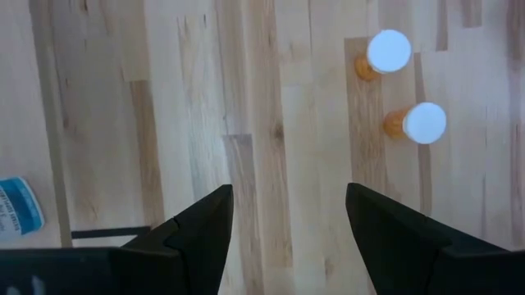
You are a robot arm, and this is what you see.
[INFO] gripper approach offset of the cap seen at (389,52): 0.208 m
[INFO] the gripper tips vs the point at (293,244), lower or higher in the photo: higher
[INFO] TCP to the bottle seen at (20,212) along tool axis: 0.077 m
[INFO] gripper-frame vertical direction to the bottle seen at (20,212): down
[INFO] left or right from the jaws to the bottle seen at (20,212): left
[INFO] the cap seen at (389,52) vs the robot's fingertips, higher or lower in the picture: higher
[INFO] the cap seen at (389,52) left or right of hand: right
